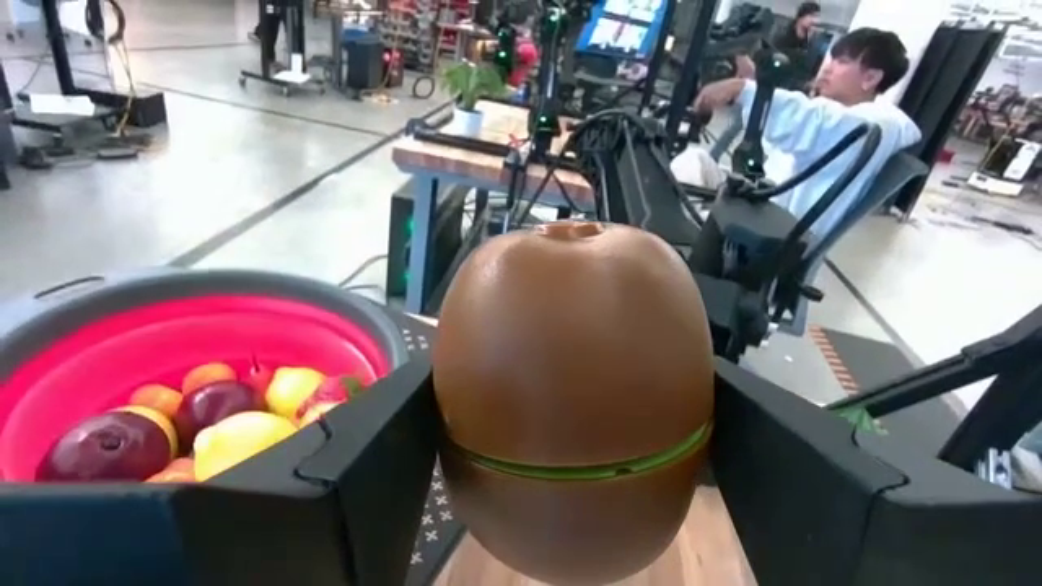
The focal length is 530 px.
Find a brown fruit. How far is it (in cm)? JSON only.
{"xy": [573, 349], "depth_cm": 7.8}
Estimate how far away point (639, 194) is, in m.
0.492
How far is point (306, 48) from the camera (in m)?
5.557
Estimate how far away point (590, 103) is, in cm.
244.0
